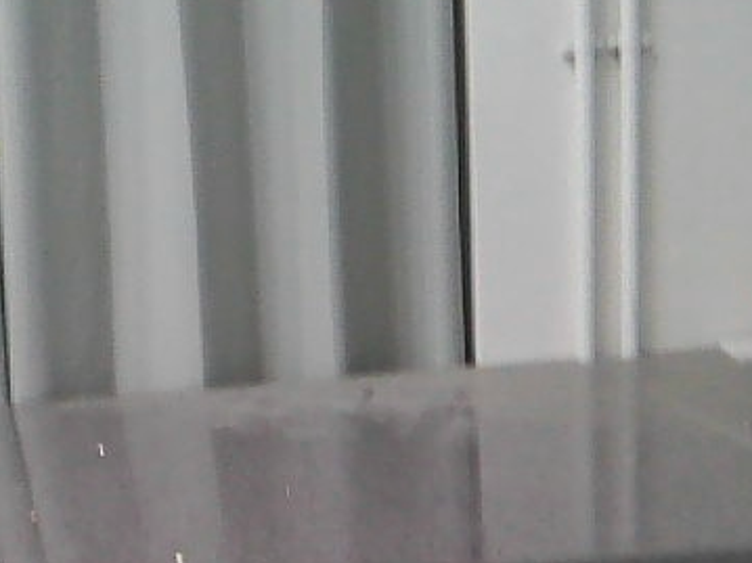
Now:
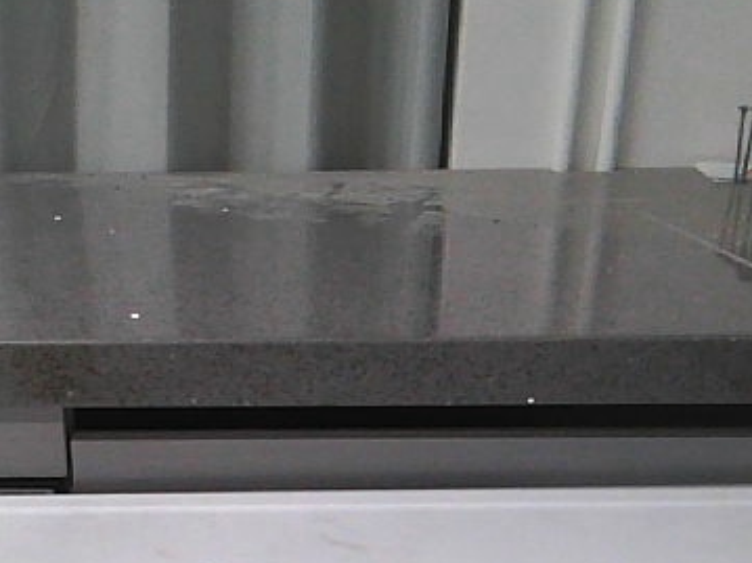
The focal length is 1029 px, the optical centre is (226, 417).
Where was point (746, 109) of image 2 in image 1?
out of view
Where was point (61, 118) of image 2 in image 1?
[102, 344]
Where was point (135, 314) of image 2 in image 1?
[180, 556]
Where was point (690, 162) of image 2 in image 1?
[714, 340]
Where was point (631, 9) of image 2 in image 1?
[635, 206]
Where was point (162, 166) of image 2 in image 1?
[199, 378]
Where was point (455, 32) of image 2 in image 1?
[468, 239]
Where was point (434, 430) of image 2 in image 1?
out of view
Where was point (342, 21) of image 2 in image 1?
[360, 238]
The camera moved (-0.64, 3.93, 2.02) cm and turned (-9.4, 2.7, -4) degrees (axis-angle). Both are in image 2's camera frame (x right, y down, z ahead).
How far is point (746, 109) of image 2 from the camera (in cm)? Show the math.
Match in image 1: out of view, so can't triangulate
Depth ≈ 105.8 cm
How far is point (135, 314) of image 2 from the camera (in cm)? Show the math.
Match in image 1: (180, 556)
Lens distortion: small
Without the rotation = (180, 556) rotated by (9.4, -2.7, 4) degrees = (128, 381)
Disparity in y = 381 − 314 = 67 px
Pixels from centre = 381 − 417 = -36 px
Depth = (focal length × move down − pixels from centre × move ahead) / disparity = (1029 × 3.93 − (-36) × 2.02) / 67 = (4043.97 − (-72.72)) / 67 = 4116.69 / 67 = 61.4 cm
